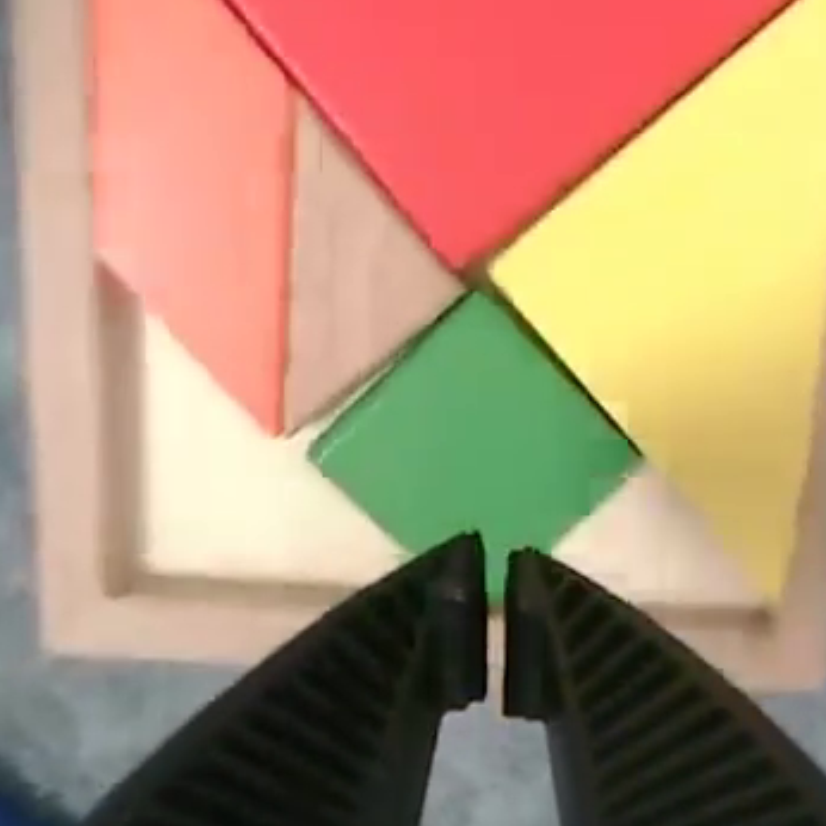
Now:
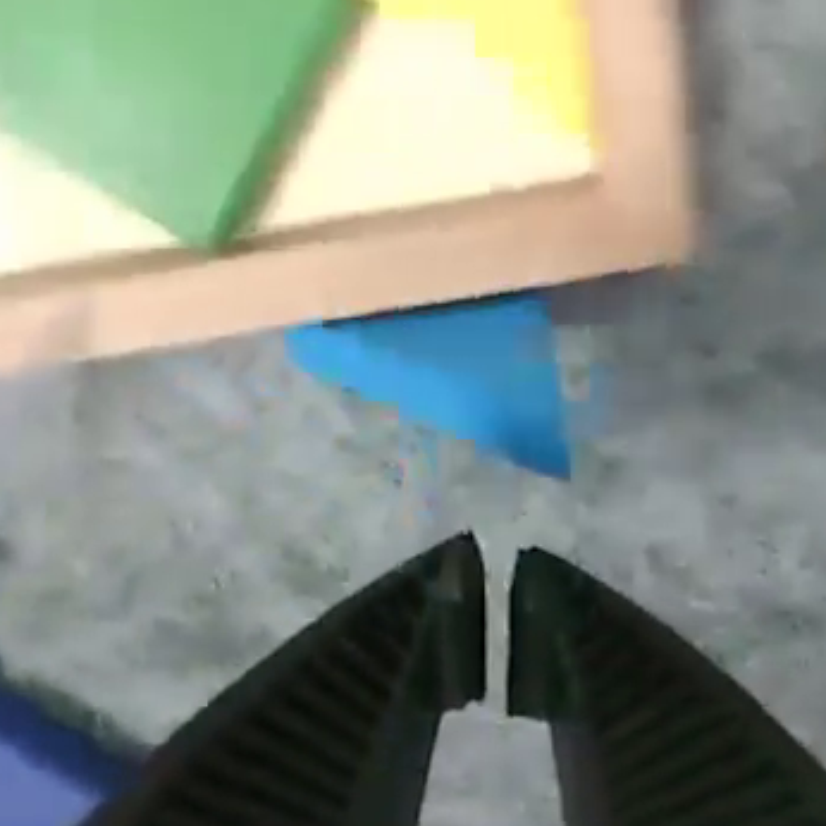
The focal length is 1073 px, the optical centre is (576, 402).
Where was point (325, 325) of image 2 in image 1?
hidden
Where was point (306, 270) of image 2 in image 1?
hidden
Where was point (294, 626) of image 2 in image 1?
out of view
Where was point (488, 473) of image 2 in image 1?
hidden
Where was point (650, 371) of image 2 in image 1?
hidden
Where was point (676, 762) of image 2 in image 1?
on the gripper
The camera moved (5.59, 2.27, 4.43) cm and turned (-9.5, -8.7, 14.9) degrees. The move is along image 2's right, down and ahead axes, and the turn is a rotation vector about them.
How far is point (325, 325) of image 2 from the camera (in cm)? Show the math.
Match in image 1: hidden, so can't triangulate
Depth by eye ≈ 13.7 cm
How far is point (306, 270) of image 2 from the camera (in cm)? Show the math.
Match in image 1: hidden, so can't triangulate
Depth by eye ≈ 13.1 cm
